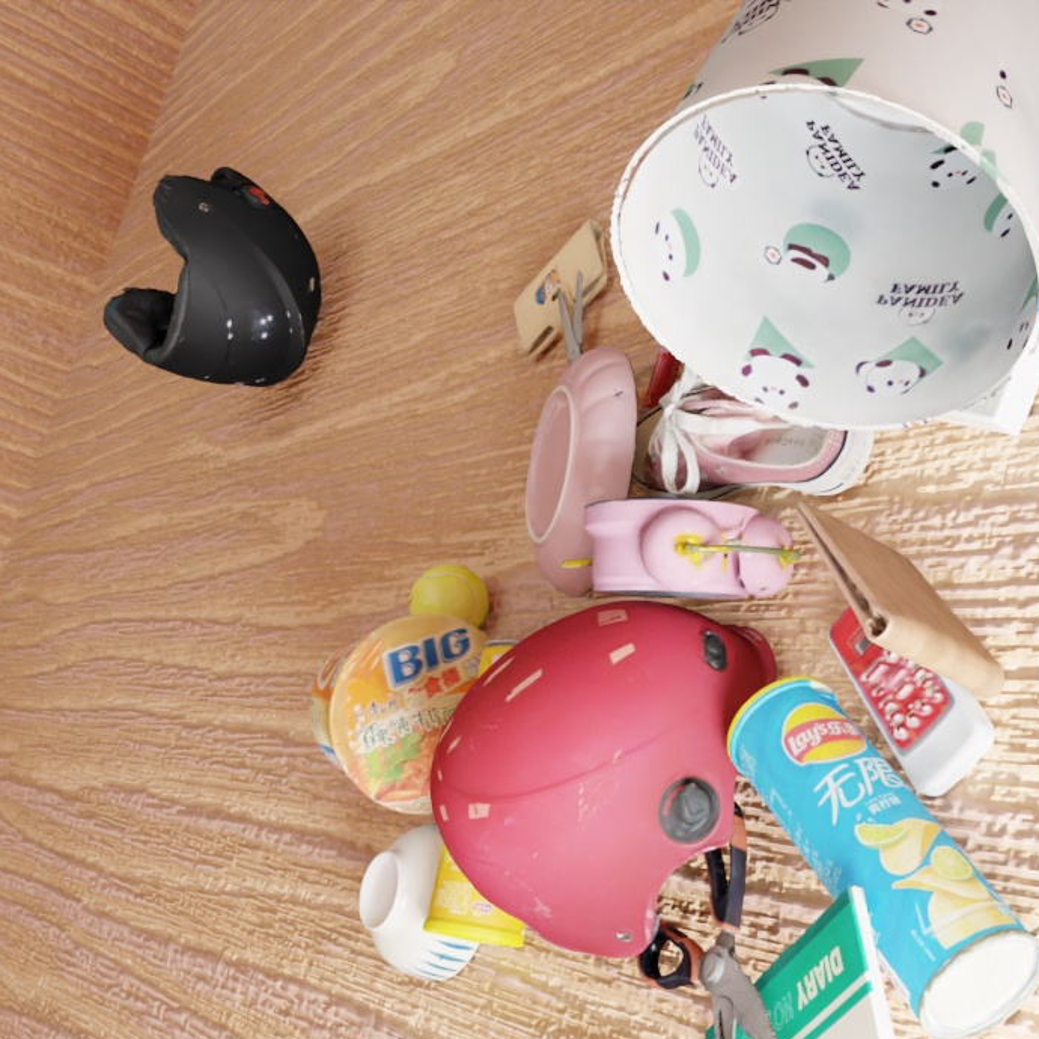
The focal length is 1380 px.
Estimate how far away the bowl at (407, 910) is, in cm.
104.7
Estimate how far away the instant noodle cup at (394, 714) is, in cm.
108.4
